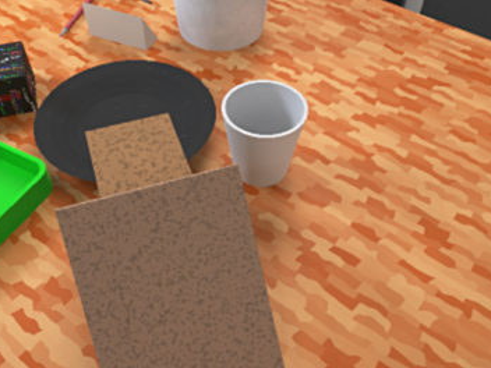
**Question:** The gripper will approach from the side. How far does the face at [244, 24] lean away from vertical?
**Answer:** Approximately 4 degrees

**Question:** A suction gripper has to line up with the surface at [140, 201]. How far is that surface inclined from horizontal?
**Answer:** Approximately 46 degrees

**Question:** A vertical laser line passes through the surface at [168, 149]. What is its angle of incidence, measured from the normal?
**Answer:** Approximately 0 degrees

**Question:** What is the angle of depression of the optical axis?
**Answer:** Approximately 49 degrees

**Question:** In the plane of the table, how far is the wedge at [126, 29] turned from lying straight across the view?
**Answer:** Approximately 24 degrees

